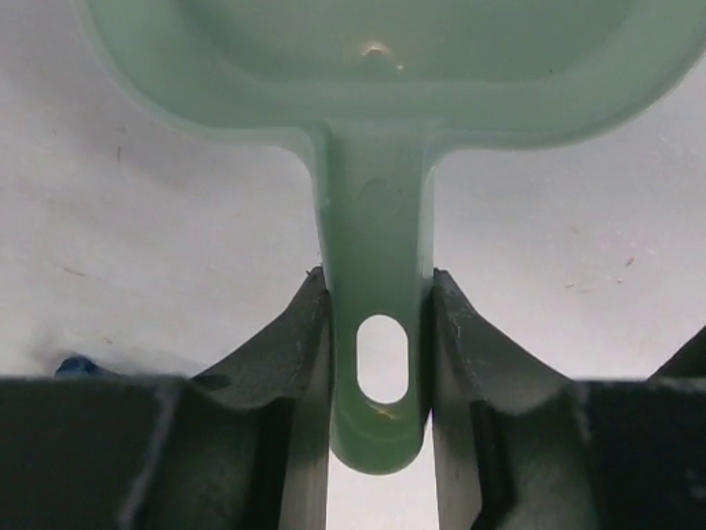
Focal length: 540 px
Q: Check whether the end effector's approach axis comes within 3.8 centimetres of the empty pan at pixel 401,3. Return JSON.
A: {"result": false}
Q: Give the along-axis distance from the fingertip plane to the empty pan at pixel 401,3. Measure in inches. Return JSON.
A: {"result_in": 2.3}
